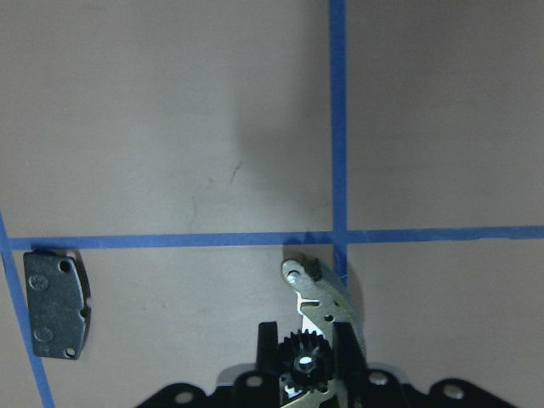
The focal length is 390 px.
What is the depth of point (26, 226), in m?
0.279
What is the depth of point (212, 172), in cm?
26.6
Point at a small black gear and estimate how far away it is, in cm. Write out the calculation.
Pixel: (307, 360)
Edges: (304, 332), (308, 391)
Size in the image = sqrt((308 - 304)**2 + (391 - 332)**2) = 59 px
Real size ~ 2.2 cm
Depth = focal length * real size / size in the image = 390 * 2.2 / 59 = 14.5 cm
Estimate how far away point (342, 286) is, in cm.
28.1
